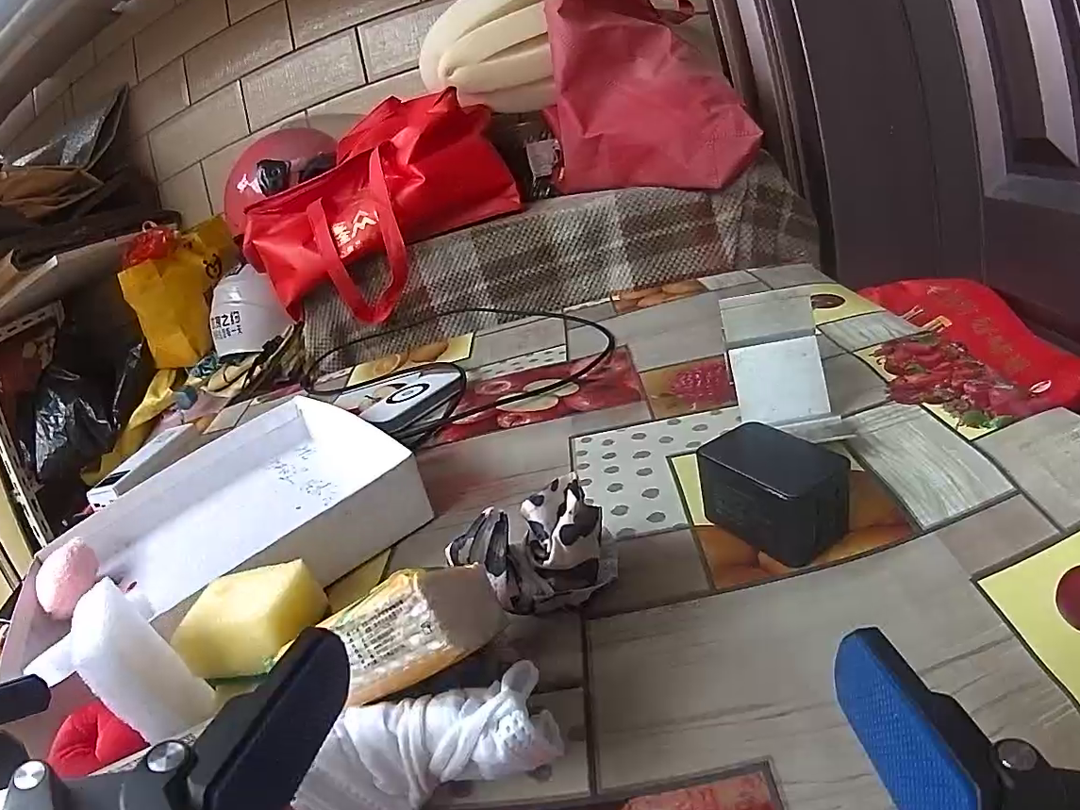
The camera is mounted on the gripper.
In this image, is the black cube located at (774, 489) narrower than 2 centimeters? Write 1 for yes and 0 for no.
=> 0
